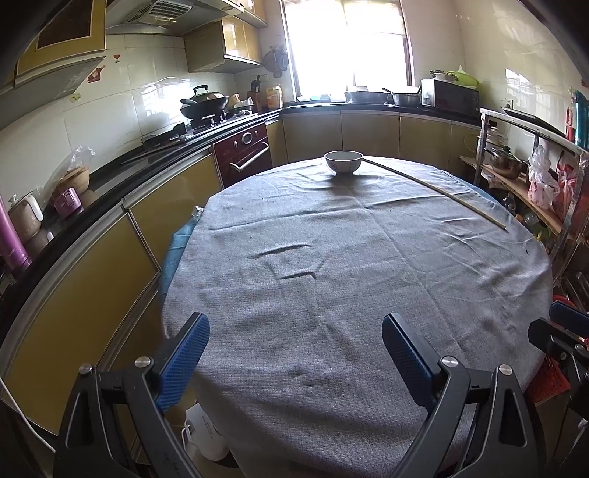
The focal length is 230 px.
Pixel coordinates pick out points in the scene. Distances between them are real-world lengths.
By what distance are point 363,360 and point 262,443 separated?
0.14 m

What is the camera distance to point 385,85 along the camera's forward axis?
5.170ft

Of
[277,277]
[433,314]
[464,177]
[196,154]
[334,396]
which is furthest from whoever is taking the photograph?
[464,177]

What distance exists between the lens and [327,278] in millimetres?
329

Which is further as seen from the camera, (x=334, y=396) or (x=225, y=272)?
(x=225, y=272)

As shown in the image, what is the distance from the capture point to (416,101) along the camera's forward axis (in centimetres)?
135.9

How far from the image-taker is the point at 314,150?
155.8cm

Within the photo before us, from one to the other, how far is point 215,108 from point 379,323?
1306 mm

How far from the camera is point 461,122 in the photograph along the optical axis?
1098 millimetres

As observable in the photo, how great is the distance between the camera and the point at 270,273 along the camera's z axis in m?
0.35

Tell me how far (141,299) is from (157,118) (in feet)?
3.69

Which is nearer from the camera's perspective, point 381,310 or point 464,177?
point 381,310

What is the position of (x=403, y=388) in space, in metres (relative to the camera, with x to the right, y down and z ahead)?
(0.116, 0.143, 0.187)

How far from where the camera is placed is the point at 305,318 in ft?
0.92

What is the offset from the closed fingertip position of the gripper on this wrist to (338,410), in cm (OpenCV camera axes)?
(4.4, 12.1, 5.2)

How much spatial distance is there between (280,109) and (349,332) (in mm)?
1618

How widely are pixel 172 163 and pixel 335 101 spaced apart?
1699mm

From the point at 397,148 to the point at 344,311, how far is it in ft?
5.06

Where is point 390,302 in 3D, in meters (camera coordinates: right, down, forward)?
(0.130, 0.066, 0.280)

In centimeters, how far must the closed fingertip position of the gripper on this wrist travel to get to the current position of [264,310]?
17.5

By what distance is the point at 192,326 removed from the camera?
9.6cm

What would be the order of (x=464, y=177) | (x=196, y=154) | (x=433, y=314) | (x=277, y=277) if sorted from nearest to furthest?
1. (x=433, y=314)
2. (x=277, y=277)
3. (x=196, y=154)
4. (x=464, y=177)

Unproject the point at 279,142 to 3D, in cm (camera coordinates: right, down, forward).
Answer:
(-10.0, -77.2, 144.2)

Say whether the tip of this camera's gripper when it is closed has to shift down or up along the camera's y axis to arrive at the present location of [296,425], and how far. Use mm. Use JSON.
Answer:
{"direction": "down", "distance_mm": 135}

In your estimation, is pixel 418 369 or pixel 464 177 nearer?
pixel 418 369

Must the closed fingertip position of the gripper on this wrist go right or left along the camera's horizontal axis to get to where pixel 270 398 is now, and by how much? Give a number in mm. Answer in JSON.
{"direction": "left", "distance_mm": 24}

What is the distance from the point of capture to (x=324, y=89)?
1.74 metres
